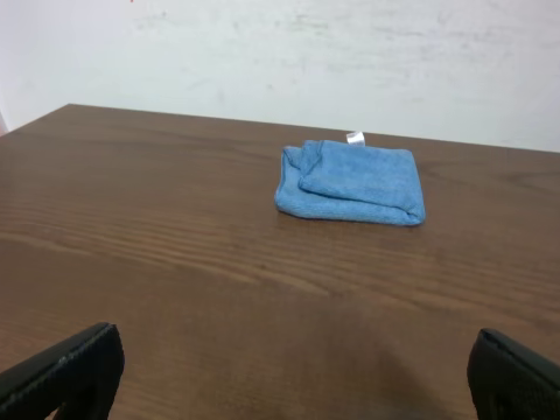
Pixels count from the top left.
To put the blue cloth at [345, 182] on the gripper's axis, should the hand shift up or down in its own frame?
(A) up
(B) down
(B)
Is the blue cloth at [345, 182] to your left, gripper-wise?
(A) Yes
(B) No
(B)
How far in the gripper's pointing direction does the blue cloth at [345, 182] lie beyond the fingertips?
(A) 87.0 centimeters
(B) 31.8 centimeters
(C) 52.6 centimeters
(B)
